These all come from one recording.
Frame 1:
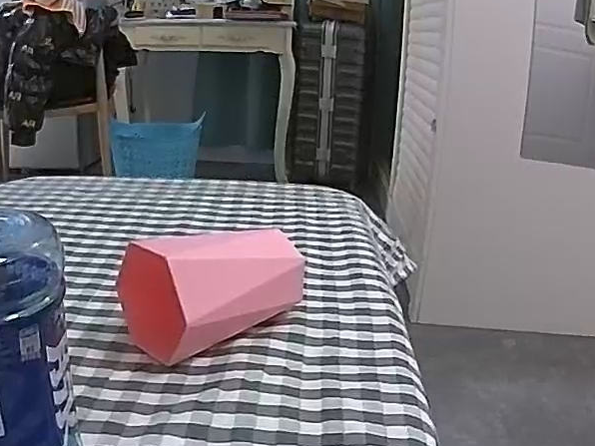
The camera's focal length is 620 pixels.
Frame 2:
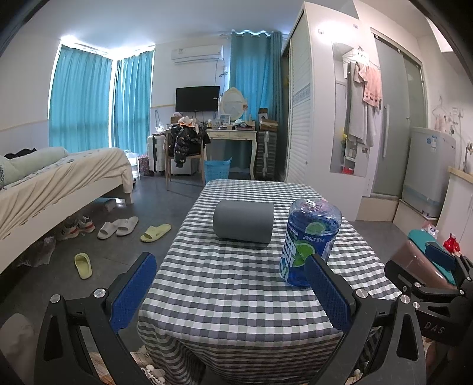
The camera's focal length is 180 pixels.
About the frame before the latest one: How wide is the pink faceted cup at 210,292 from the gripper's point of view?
around 6.1 cm
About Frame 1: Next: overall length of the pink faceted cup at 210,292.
around 10.7 cm
